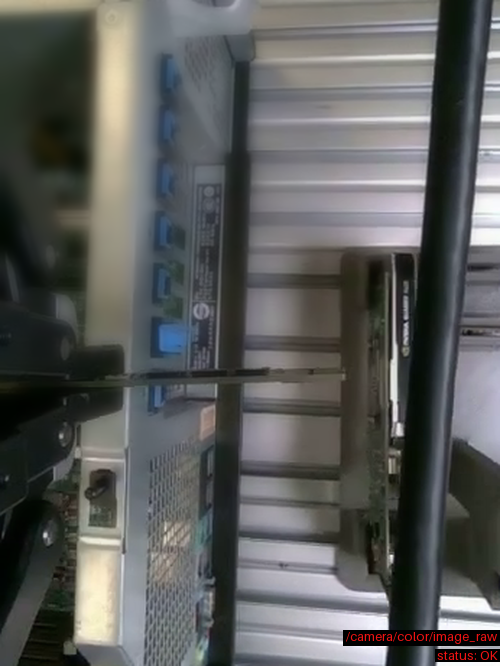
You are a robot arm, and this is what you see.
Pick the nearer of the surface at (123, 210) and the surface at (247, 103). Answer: surface at (123, 210)
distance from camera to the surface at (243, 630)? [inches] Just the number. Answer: 14.1
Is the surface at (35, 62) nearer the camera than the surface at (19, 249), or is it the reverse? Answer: surface at (19, 249)
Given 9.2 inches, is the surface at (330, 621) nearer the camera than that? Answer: Nope
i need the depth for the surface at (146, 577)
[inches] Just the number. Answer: 8.6
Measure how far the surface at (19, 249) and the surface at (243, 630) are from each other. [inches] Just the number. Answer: 13.0
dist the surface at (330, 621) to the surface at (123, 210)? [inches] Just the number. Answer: 11.3
